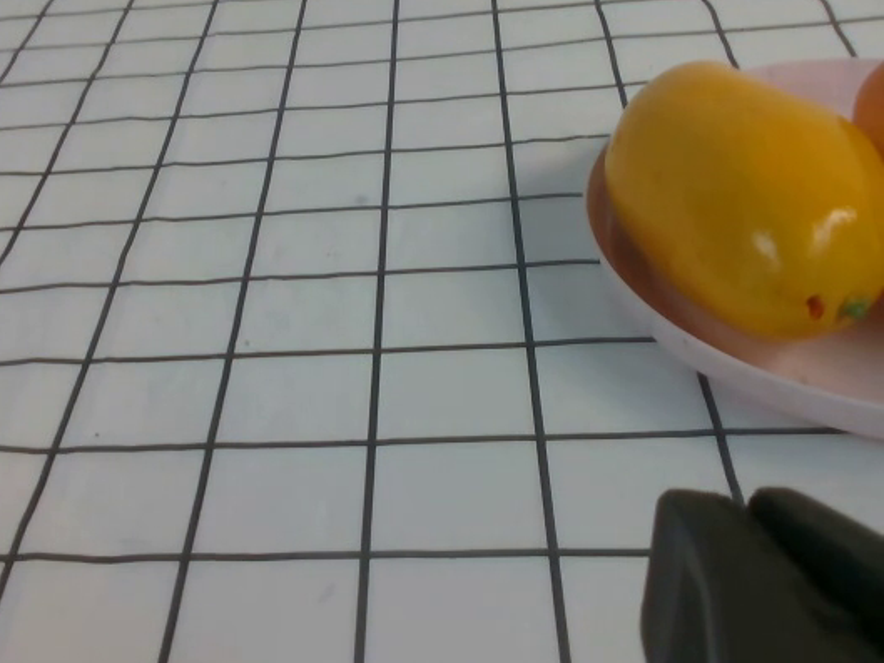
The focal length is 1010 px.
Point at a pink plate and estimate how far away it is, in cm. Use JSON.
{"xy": [811, 389], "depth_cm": 25.7}
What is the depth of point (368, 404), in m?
0.31
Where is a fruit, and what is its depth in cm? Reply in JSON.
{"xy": [747, 189], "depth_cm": 27.2}
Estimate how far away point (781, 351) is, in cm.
29.6
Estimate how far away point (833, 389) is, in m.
0.28
